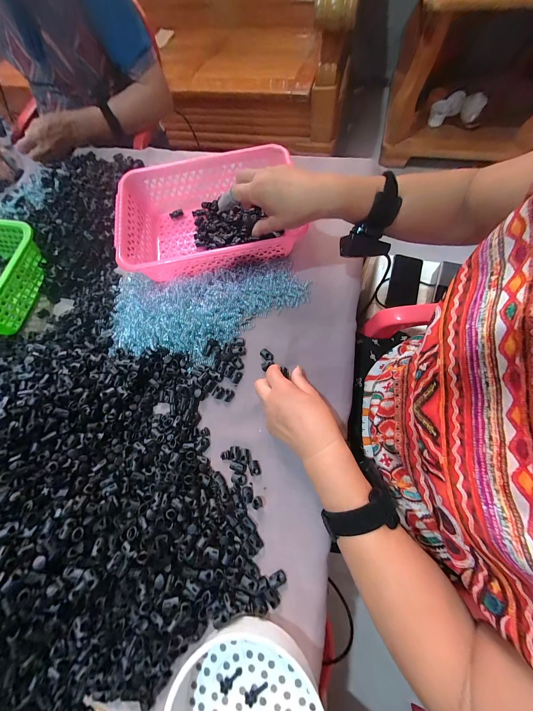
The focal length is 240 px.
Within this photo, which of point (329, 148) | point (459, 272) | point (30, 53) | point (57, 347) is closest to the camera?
point (459, 272)

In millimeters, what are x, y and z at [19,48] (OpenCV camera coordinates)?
(-615, -763, 605)

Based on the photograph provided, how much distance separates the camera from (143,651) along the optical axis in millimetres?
278

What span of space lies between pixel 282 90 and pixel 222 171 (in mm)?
922

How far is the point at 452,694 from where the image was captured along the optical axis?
0.177 m

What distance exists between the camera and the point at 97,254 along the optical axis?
47.4 centimetres

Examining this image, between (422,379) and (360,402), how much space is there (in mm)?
206

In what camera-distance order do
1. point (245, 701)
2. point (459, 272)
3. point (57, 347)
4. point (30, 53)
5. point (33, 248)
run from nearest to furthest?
point (459, 272) → point (245, 701) → point (57, 347) → point (33, 248) → point (30, 53)

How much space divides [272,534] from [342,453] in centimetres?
15.9

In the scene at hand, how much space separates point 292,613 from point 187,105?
1.673 meters

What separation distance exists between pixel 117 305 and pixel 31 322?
203 millimetres

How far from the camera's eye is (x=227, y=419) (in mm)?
371

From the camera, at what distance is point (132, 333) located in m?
0.400

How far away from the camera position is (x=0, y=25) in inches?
22.83

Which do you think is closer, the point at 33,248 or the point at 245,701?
the point at 245,701

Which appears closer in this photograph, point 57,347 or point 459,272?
point 459,272

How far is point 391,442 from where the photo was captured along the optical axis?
31.4 cm

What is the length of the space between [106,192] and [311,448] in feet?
2.090

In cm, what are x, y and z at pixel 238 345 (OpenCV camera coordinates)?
(-4.6, -1.6, 40.1)

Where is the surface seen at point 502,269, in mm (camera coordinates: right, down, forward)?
(210, -76, 216)

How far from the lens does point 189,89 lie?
42.22 inches

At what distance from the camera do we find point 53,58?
59.4 cm

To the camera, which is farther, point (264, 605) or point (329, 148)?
point (329, 148)
